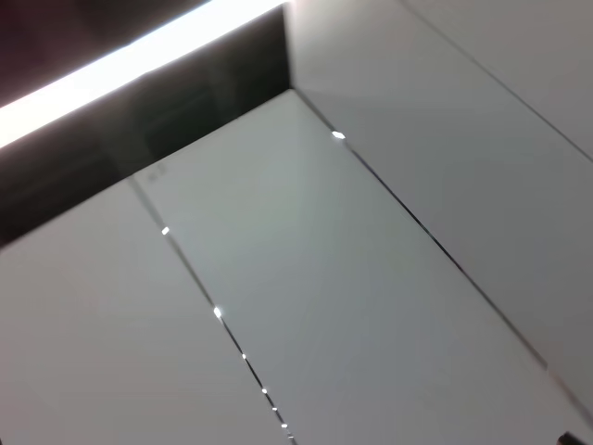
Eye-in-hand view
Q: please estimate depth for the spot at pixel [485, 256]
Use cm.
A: It's about 91.9 cm away.
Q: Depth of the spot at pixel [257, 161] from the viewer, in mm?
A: About 1170 mm.
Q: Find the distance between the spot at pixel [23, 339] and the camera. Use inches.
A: Looks like 38.5 in.
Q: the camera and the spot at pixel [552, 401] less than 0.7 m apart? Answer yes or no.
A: No
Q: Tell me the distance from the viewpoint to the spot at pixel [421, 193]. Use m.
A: The spot at pixel [421, 193] sits about 1.009 m away.
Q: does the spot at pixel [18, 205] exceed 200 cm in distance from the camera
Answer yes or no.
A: Yes
